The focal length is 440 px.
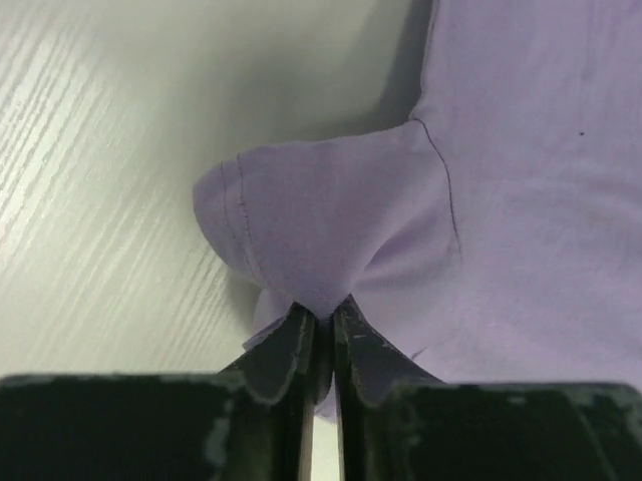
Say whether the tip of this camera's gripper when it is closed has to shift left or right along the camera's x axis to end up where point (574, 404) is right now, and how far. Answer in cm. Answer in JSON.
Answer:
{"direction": "right", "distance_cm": 1.8}

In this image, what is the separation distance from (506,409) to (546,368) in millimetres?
274

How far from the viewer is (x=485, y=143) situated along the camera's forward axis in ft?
0.695

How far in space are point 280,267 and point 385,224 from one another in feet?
0.161

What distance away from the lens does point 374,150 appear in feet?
0.552

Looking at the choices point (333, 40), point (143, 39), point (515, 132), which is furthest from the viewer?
point (515, 132)

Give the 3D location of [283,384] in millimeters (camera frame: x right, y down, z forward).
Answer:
(-6, 23, 70)

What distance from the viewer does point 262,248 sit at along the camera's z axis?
0.475ft

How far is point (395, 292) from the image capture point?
199 mm

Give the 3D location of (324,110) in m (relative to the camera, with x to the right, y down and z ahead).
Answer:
(0.002, -0.060, 0.201)

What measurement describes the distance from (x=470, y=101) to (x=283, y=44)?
9.1cm

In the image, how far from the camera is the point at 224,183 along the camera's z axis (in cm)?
15.0

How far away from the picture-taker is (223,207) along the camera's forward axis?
14.7cm

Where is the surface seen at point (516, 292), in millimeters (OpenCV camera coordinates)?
(110, 29, 240)

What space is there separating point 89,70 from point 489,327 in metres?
0.227

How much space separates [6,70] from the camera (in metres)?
0.154

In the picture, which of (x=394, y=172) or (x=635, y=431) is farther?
(x=394, y=172)

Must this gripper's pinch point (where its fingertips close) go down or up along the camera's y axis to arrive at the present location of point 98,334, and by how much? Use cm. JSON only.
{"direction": "down", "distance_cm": 2.4}

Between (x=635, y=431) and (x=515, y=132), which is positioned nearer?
(x=635, y=431)

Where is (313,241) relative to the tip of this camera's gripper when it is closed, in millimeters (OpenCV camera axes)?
(-4, -19, 3)

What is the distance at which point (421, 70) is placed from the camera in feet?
0.647

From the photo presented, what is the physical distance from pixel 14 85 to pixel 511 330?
10.23 inches

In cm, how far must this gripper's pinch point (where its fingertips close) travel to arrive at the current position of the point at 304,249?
1.8

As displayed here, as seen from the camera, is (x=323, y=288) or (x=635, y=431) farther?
(x=323, y=288)

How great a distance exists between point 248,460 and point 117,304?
0.602 ft

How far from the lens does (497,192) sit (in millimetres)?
221

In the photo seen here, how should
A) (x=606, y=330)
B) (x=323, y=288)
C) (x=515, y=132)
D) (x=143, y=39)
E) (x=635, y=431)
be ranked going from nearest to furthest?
(x=635, y=431), (x=323, y=288), (x=143, y=39), (x=515, y=132), (x=606, y=330)
